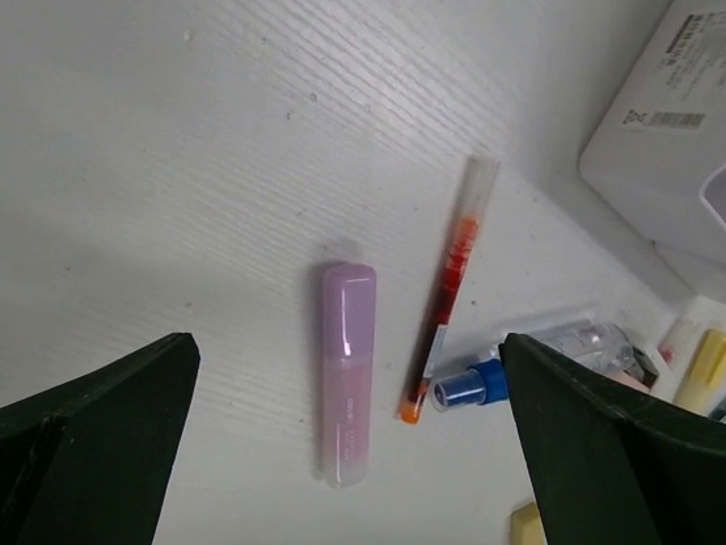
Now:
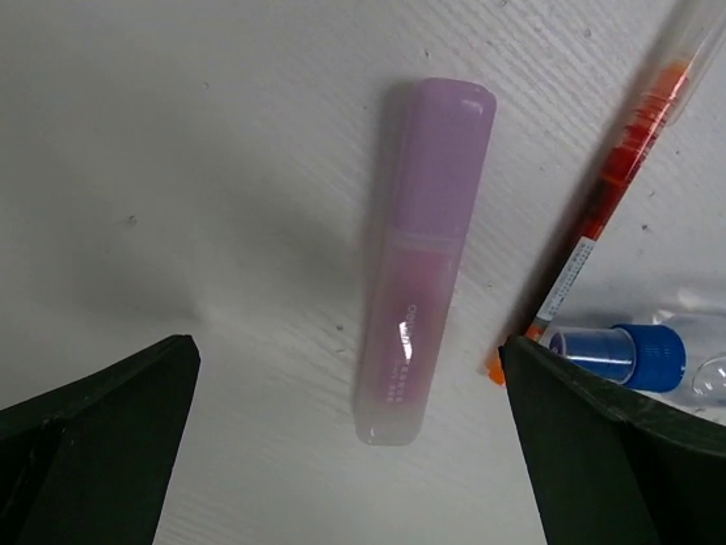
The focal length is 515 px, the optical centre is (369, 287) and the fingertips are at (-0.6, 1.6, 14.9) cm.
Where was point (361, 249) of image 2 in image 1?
[303, 365]
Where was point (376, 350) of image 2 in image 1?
[332, 431]
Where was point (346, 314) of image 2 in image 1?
[303, 411]
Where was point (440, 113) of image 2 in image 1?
[346, 289]
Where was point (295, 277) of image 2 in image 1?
[266, 398]
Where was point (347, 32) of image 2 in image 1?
[275, 247]
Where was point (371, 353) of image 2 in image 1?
[328, 433]
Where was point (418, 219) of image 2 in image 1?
[344, 350]
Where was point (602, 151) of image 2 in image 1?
[438, 270]
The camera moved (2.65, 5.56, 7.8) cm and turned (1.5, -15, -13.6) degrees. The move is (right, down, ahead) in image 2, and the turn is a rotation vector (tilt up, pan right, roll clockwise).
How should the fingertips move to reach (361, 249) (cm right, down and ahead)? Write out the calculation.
Same point in image 1: (303, 365)
Lens distortion: small
Corrected for the turn = (303, 365) rotated by (-1.5, 15, 13.6) degrees = (419, 377)
Shift in y = 377 - 249 = 128 px
Pixels from centre = 377 - 287 = 90 px
Depth = (focal length * move down - pixels from centre * move ahead) / shift = (515 * 5.56 - 90 * 7.8) / 128 = (2863.4 - 702) / 128 = 2161.4 / 128 = 16.9 cm
Right of the camera = (x - centre x) * depth / focal length = (361 - 369) * 16.9 / 515 = -0.3 cm
Down from the camera = (y - centre y) * depth / focal length = (249 - 287) * 16.9 / 515 = -1.2 cm
From the fingertips = (right, down, depth) - fingertips = (-0.3, -1.2, 16.9) - (-0.6, 1.6, 14.9) = (0.3, -2.8, 2.0) cm
Between the fingers? no
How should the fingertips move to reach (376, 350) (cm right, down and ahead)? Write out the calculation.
Same point in image 1: (332, 431)
Lens distortion: small
Corrected for the turn = (332, 431) rotated by (-1.5, 15, 13.6) degrees = (432, 450)
Shift in y = 450 - 350 = 100 px
Pixels from centre = 450 - 287 = 163 px
Depth = (focal length * move down - pixels from centre * move ahead) / shift = (515 * 5.56 - 163 * 7.8) / 100 = (2863.4 - 1271.4) / 100 = 1592 / 100 = 15.9 cm
Right of the camera = (x - centre x) * depth / focal length = (376 - 369) * 15.9 / 515 = 0.2 cm
Down from the camera = (y - centre y) * depth / focal length = (350 - 287) * 15.9 / 515 = 1.9 cm
From the fingertips = (right, down, depth) - fingertips = (0.2, 1.9, 15.9) - (-0.6, 1.6, 14.9) = (0.8, 0.3, 1.0) cm
Between the fingers? yes
